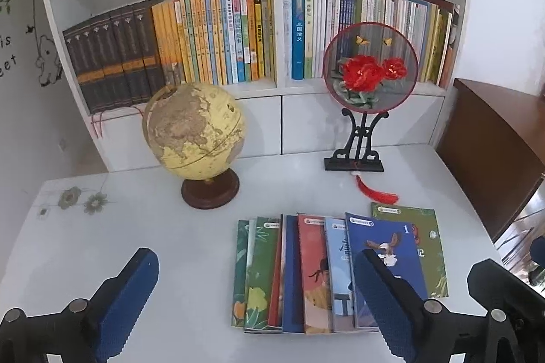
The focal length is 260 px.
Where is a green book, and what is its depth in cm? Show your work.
Pixel: (260, 270)
Edges: (246, 272), (273, 274)
Size in pixels = sqrt((273 - 246)^2 + (274 - 272)^2) = 27 px
Real size ≈ 4.6 cm
Distance from the camera = focal length * real size / size in pixels = 260 * 4.6 / 27 = 44.3 cm
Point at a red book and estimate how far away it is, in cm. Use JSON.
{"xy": [310, 225], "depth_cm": 47.4}
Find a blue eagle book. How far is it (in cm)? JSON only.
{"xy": [391, 239], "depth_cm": 46.4}
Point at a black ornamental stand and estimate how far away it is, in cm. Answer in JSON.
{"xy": [341, 160], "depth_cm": 63.9}
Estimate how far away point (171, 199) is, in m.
0.607
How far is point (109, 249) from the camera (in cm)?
50.8
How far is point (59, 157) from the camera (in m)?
1.686
